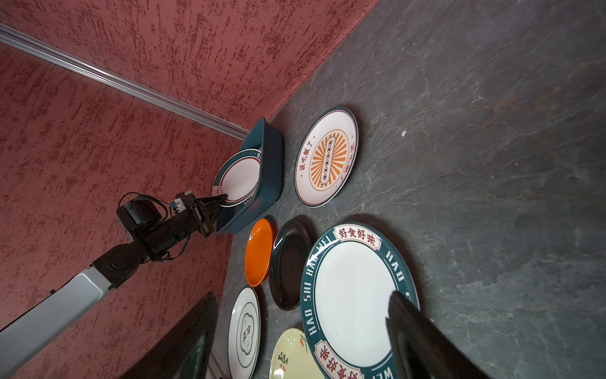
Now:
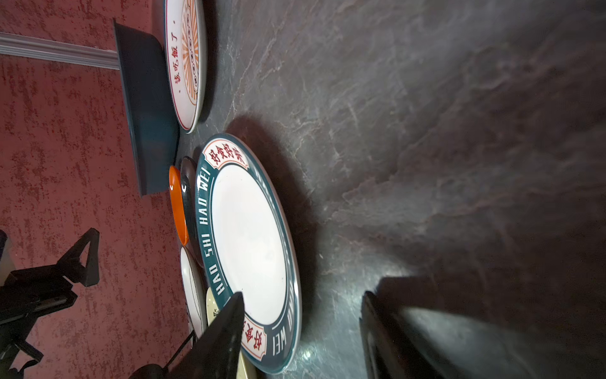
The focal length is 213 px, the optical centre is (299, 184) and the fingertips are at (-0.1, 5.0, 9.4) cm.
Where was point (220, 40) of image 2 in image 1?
[360, 166]
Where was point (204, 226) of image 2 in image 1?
[308, 277]
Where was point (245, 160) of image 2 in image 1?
[377, 245]
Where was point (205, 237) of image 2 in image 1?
[307, 285]
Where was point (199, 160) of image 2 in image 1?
[326, 231]
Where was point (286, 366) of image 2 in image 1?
out of view
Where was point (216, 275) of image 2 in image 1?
[310, 318]
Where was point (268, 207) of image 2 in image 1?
[391, 279]
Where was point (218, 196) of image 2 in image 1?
[331, 258]
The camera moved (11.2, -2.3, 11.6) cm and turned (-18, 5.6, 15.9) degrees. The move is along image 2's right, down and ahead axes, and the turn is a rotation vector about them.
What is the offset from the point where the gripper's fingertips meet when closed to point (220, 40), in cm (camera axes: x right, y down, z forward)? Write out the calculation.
Same point in image 1: (360, 166)
Lens distortion: small
Corrected for the turn = (360, 166) rotated by (18, -5.6, -15.9) degrees = (325, 82)
Parallax in x = 325 − 220 = 105 px
Pixels from centre = 325 − 299 = 26 px
Depth = (focal length × move right − pixels from centre × move ahead) / parallax = (213 × 11.2 − 26 × 11.6) / 105 = (2385.6 − 301.6) / 105 = 2084 / 105 = 19.8 cm
Right of the camera ≈ -7.4 cm
Down from the camera ≈ -12.5 cm
Offset = (right, down, depth) − fingertips = (-7.4, -12.5, 19.8) − (-0.1, 5.0, 9.4) = (-7.3, -17.5, 10.4) cm
Between the fingers? no
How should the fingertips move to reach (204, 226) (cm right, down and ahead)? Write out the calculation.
Same point in image 1: (308, 277)
Lens distortion: small
Corrected for the turn = (308, 277) rotated by (18, -5.6, -15.9) degrees = (302, 203)
Parallax in x = 302 − 204 = 98 px
Pixels from centre = 302 − 299 = 3 px
Depth = (focal length × move right − pixels from centre × move ahead) / parallax = (213 × 11.2 − 3 × 11.6) / 98 = (2385.6 − 34.8) / 98 = 2350.8 / 98 = 24.0 cm
Right of the camera ≈ -10.8 cm
Down from the camera ≈ 4.5 cm
Offset = (right, down, depth) − fingertips = (-10.8, 4.5, 24.0) − (-0.1, 5.0, 9.4) = (-10.7, -0.5, 14.6) cm
Between the fingers? no
